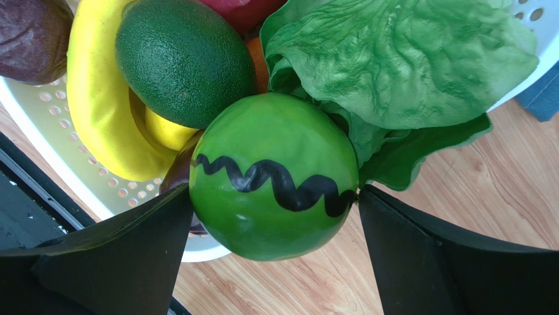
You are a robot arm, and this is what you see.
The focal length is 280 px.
Find the depth of the smooth green fruit seen at [185, 60].
[A] 14.1 centimetres
[B] 28.7 centimetres
A
Can you see if the basket seen at [36, 104] is left of the fingertips?
[A] Yes
[B] No
A
Camera-to-basket seen at [36, 104] range?
[A] 20.5 centimetres
[B] 14.0 centimetres
A
